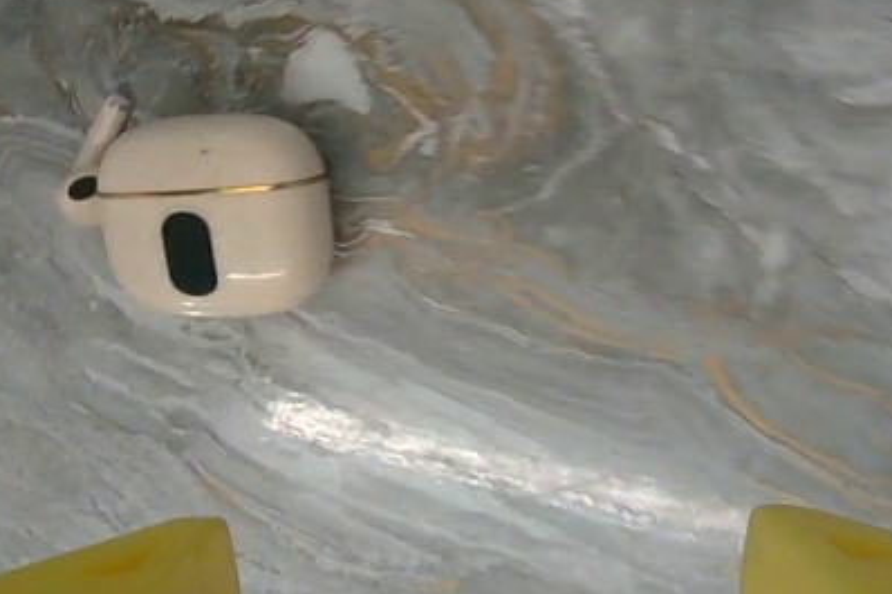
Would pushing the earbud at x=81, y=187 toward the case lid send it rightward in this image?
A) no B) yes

B)

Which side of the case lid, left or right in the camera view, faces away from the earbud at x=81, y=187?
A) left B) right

B)

